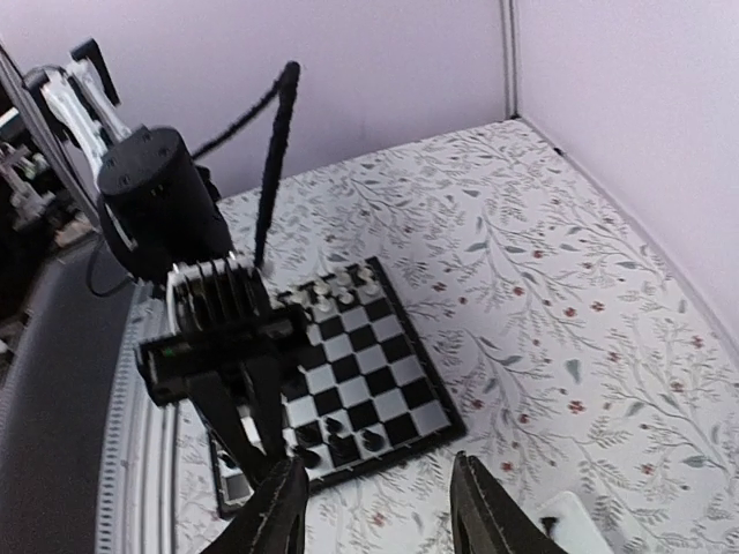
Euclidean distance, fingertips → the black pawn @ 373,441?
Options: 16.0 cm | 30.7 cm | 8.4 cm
30.7 cm
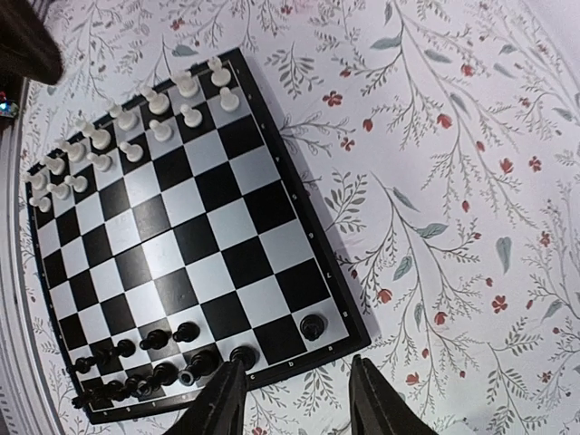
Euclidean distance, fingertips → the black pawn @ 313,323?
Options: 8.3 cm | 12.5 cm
12.5 cm
